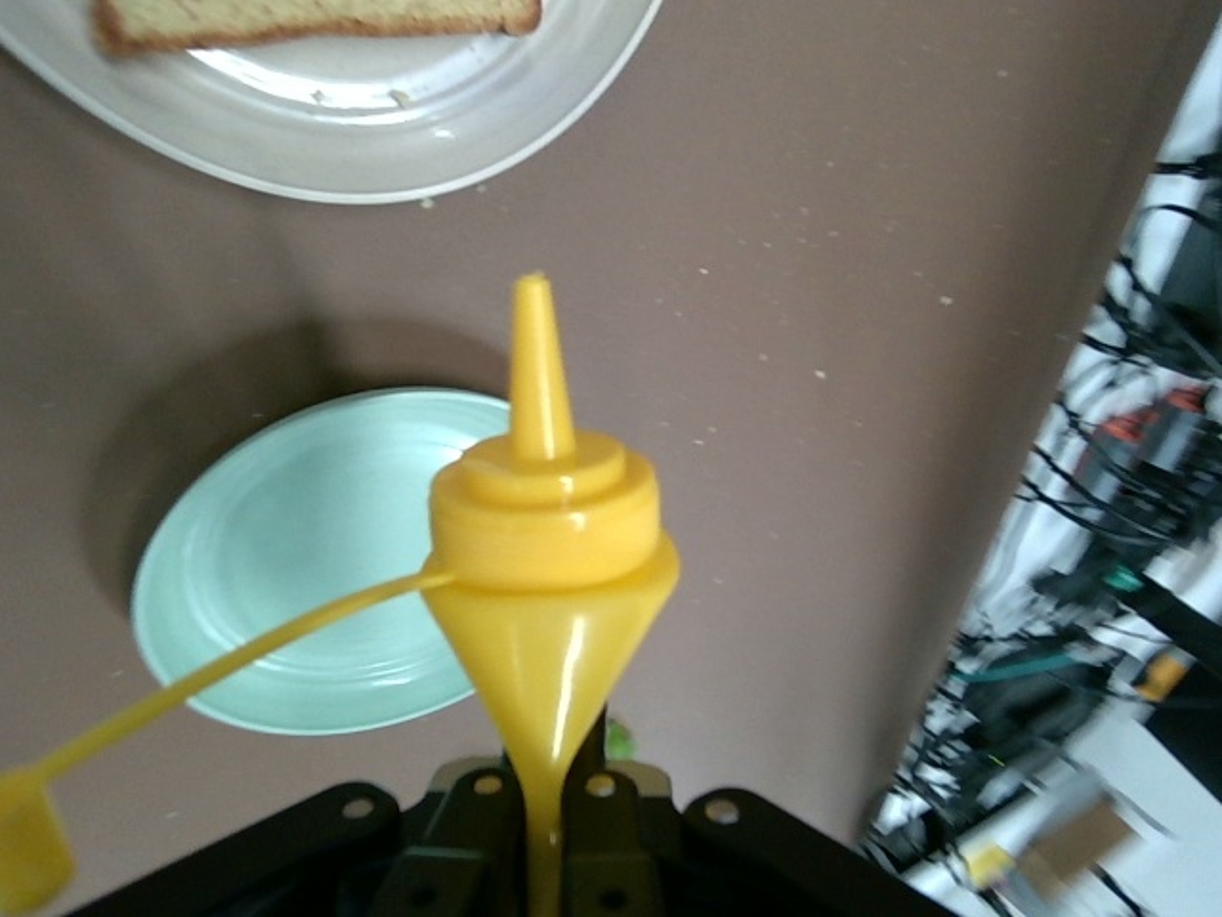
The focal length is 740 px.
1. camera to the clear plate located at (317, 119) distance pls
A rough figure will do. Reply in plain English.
From the look of it, the clear plate located at (317, 119) is 219 mm from the camera.
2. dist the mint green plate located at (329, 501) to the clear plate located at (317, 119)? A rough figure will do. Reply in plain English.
Straight-line distance, the mint green plate located at (329, 501) to the clear plate located at (317, 119): 149 mm.
